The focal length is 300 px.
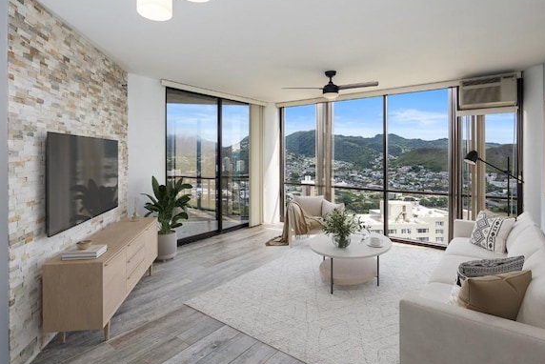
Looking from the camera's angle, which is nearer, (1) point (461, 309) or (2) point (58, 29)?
(1) point (461, 309)

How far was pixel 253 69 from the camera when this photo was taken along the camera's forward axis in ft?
13.3

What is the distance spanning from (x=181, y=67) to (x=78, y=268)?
8.97 feet

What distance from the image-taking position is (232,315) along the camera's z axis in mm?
2806

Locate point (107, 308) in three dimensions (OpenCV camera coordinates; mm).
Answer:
(-1295, 988, 2389)

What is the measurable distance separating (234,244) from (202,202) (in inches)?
38.1

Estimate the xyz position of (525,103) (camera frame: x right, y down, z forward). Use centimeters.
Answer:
(342, -106, 410)

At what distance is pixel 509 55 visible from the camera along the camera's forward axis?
3.51 metres

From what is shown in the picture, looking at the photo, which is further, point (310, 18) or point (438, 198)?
point (438, 198)

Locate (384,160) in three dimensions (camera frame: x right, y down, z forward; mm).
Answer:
(1991, -382, 5403)

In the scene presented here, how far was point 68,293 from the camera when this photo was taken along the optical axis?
90.2 inches

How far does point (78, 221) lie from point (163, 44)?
1936mm

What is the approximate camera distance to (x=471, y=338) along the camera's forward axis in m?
1.50

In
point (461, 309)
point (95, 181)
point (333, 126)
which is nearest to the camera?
point (461, 309)

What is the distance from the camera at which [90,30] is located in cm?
287

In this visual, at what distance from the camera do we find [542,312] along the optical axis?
1469mm

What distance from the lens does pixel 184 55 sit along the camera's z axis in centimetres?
352

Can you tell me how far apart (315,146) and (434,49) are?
3153 millimetres

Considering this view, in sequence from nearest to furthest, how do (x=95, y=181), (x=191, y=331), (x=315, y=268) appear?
(x=191, y=331) < (x=95, y=181) < (x=315, y=268)

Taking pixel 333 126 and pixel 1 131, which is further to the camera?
pixel 333 126

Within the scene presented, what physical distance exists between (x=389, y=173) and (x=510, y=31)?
2.86 m

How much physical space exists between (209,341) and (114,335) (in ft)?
2.60

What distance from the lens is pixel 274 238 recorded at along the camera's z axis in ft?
17.9
